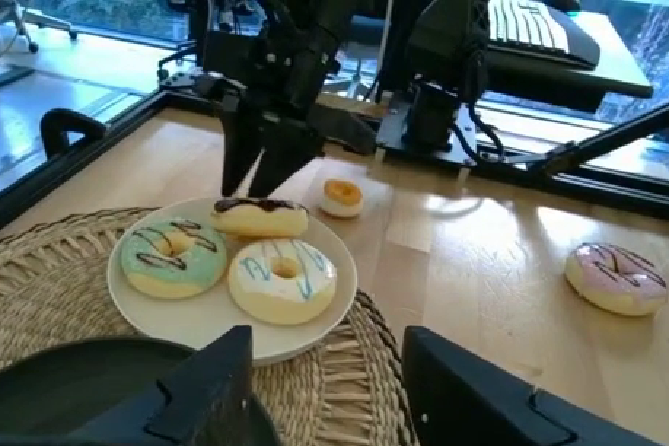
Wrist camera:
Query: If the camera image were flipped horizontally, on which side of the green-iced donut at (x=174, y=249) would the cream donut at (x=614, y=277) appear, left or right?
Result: Left.
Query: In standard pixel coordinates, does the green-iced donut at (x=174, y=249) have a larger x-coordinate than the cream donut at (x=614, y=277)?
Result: No.
